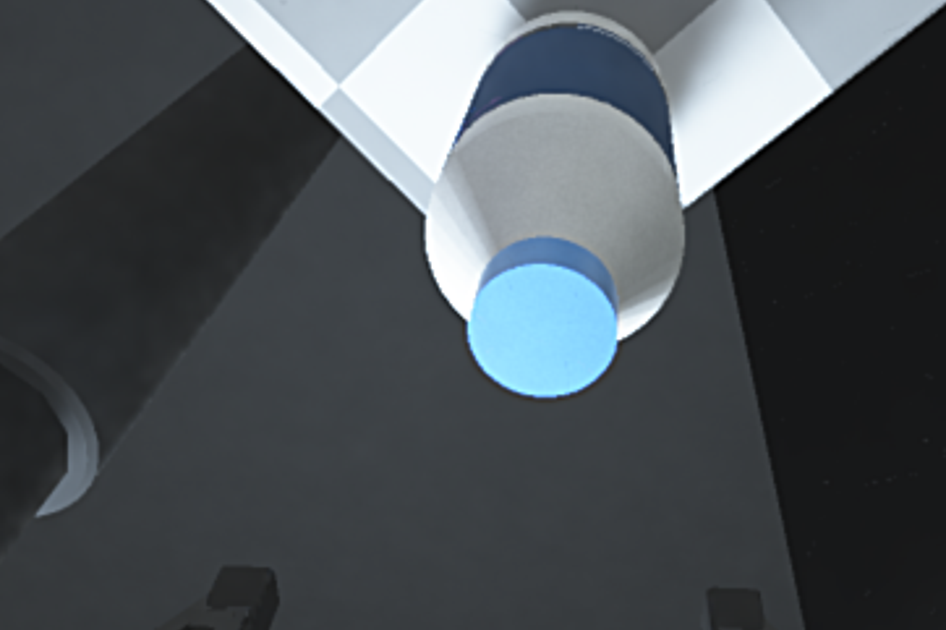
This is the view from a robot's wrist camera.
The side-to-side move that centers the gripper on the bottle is 0.7 centimetres to the right.
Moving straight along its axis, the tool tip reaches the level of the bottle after 9.4 centimetres.
